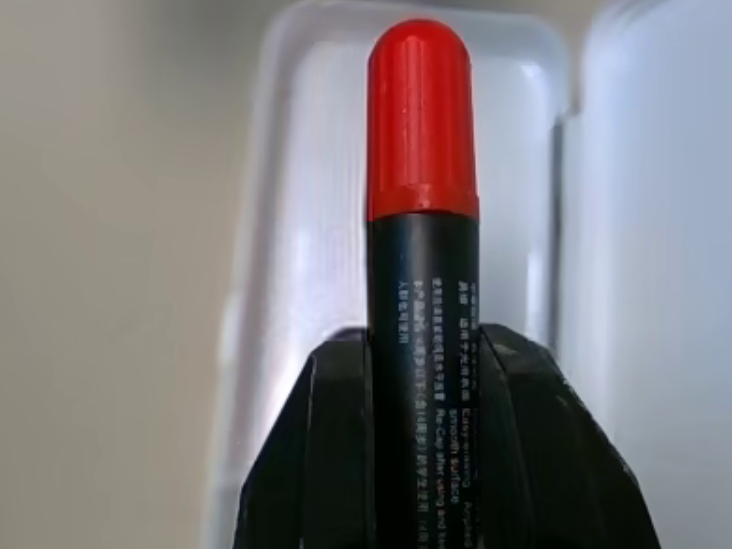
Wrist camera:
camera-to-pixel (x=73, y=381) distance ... 8 in.
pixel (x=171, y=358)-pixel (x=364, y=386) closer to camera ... Pixel (x=364, y=386).
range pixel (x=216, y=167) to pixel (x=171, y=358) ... 2 in.
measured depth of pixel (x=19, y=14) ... 9 in.
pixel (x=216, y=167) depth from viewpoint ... 8 in.
